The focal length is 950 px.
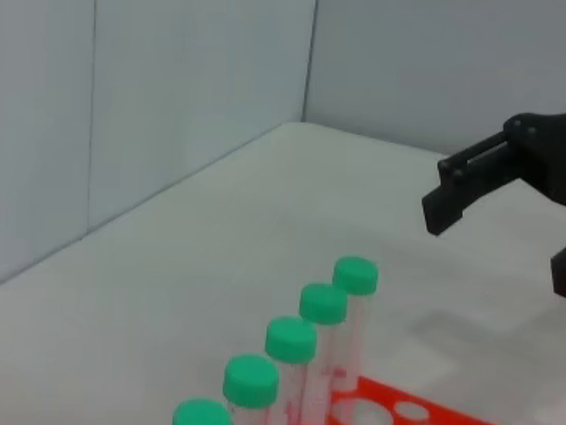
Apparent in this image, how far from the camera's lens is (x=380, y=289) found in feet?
2.272

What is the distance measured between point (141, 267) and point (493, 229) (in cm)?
30.6

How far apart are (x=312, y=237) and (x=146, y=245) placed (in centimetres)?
13.5

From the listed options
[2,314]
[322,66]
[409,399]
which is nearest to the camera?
[409,399]

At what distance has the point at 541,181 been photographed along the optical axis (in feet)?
1.717

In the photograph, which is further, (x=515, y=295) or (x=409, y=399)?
(x=515, y=295)

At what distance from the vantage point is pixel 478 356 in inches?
24.57

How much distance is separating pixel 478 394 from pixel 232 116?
39.1cm

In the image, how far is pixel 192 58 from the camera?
2.563ft

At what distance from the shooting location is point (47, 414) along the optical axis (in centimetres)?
51.1

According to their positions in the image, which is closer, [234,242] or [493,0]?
[234,242]

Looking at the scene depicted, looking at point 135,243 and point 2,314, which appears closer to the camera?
point 2,314

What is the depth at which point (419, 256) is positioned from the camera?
75.0 cm

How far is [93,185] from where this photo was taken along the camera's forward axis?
704mm

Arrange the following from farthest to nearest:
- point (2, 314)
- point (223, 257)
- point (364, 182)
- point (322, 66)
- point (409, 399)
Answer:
1. point (322, 66)
2. point (364, 182)
3. point (223, 257)
4. point (2, 314)
5. point (409, 399)

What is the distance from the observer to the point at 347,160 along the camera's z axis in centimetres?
92.9

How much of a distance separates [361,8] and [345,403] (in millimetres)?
582

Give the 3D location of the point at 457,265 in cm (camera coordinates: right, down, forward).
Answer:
(13.0, 4.0, 74.3)

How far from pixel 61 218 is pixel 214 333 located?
6.03 inches

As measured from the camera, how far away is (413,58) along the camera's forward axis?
961mm

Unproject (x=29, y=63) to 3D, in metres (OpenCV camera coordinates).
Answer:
(-0.161, -0.095, 0.593)

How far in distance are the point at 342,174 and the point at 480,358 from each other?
1.002 feet

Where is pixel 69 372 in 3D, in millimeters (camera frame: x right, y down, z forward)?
(-123, 93, 548)
